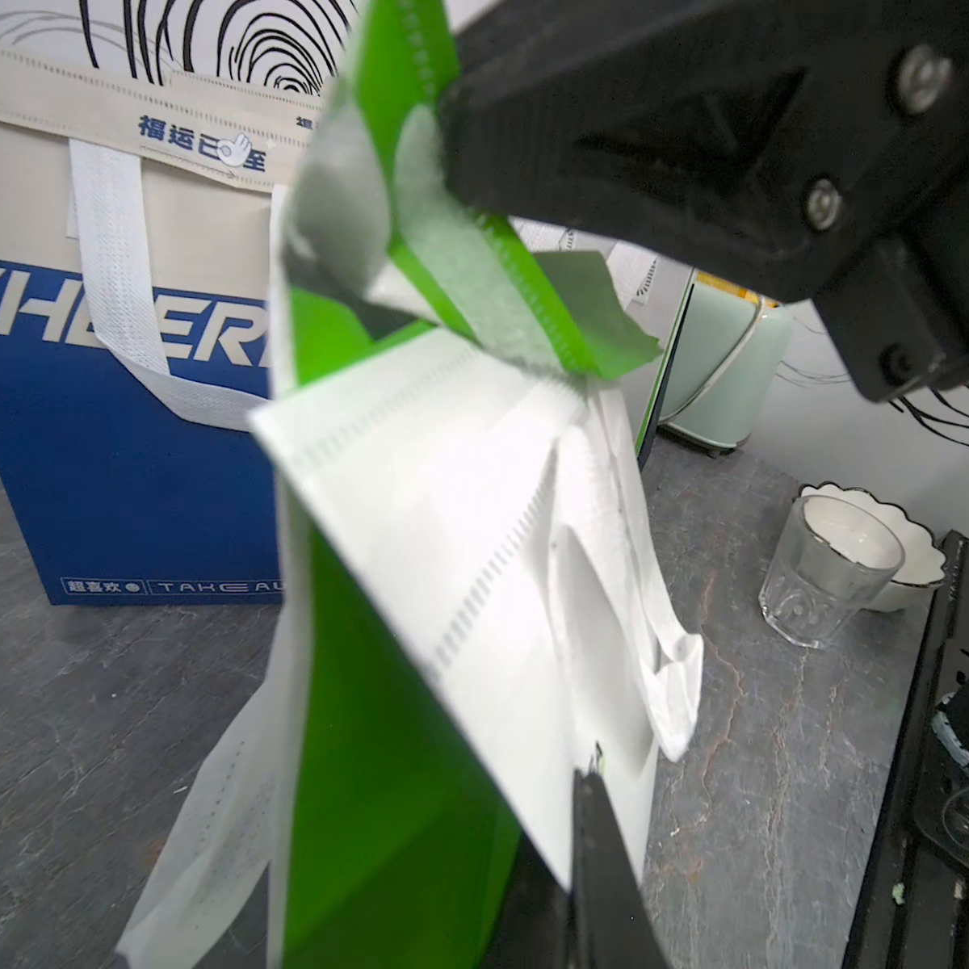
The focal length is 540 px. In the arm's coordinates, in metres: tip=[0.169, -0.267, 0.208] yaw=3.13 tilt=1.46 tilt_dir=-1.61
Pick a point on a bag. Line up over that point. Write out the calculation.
Bag: pixel (100, 173)
Spot straight below the gripper: below the image
Error right in the image ≈ -0.218 m
Error up in the image ≈ 0.219 m
Image right, in the arm's axes = (cos(yaw), sin(yaw)) = (cos(3.13), sin(3.13)) = (-1.000, 0.012)
Image up, in the arm's axes = (-sin(yaw), cos(yaw)) = (-0.012, -1.000)
Move = error right * image right + error up * image up = -0.218 * (-1.000, 0.012) + 0.219 * (-0.012, -1.000) = (0.215, -0.222) m
Goal = tip + move = (0.169, -0.267) + (0.215, -0.222) = (0.384, -0.489) m
Distance to move = sqrt(0.215^2 + (-0.222)^2) = 0.309 m
Lined up to begin with (within 0.02 m)? 0.309 >= 0.02, so no
